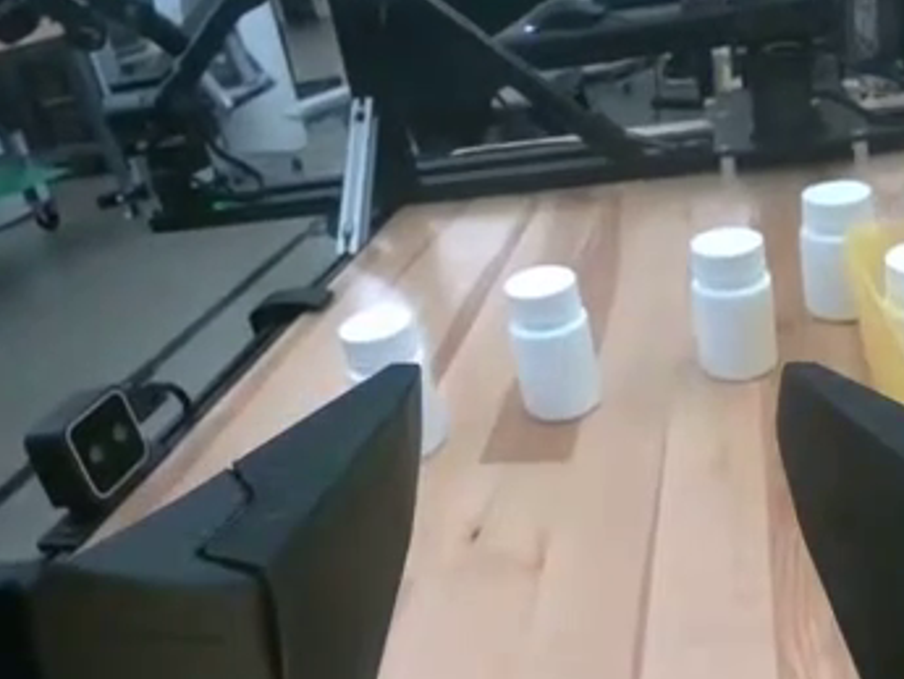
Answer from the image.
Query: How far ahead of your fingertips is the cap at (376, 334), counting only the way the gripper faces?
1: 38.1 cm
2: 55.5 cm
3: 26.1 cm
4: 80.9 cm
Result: 3
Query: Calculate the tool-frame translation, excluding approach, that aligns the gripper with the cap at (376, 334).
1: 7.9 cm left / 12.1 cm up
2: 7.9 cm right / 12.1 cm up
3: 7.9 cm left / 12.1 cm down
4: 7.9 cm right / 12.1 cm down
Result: 3
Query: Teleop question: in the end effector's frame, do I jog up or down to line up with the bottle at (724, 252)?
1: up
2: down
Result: 2
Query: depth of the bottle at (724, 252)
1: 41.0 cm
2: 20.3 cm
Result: 1
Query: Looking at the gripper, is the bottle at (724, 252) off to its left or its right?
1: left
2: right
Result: 2
